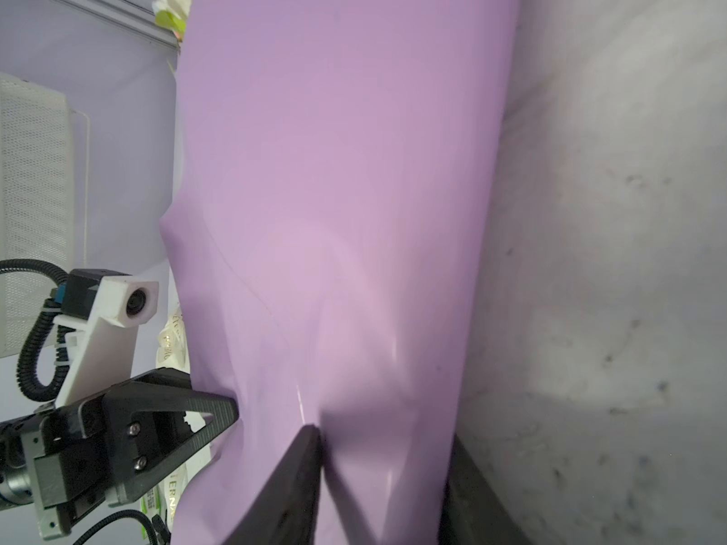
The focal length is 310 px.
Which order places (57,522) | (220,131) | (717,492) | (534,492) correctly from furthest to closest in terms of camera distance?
(57,522)
(220,131)
(534,492)
(717,492)

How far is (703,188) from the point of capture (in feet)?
0.166

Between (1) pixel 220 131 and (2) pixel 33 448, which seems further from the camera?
(2) pixel 33 448

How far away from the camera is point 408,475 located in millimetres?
80

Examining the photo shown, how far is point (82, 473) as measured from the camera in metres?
0.190

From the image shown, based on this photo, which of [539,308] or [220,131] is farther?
[220,131]

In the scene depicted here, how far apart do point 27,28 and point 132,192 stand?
24.1 centimetres

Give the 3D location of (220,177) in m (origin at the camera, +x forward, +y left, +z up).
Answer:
(0.127, 0.059, 0.037)

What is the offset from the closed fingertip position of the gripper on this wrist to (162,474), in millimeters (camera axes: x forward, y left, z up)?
(107, 130, -73)

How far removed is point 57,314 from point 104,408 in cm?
8.3

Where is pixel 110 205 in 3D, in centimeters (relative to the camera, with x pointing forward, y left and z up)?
(55.8, 45.3, 11.2)

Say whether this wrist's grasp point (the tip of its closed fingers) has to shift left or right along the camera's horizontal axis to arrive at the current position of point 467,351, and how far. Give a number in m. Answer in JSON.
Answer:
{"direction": "right", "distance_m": 0.029}

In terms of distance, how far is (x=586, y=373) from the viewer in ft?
0.219

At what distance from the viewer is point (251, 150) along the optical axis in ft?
0.342

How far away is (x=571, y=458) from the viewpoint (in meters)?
0.069

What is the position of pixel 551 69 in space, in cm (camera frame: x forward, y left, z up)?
(6.6, -4.2, 4.2)

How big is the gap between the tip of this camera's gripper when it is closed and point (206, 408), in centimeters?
15.9

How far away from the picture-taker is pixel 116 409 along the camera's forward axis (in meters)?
0.202

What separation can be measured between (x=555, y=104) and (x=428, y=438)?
82 millimetres

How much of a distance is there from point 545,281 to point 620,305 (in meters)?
0.015

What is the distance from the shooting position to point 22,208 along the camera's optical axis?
0.395m

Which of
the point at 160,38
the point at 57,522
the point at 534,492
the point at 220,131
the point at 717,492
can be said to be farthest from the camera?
the point at 160,38

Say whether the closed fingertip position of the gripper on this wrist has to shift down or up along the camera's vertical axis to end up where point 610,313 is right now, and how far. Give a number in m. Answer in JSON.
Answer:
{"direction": "up", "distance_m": 0.040}

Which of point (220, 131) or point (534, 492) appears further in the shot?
point (220, 131)

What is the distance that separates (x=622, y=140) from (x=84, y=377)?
0.294 metres

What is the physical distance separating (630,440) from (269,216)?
4.11 inches

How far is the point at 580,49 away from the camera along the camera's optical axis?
0.062m
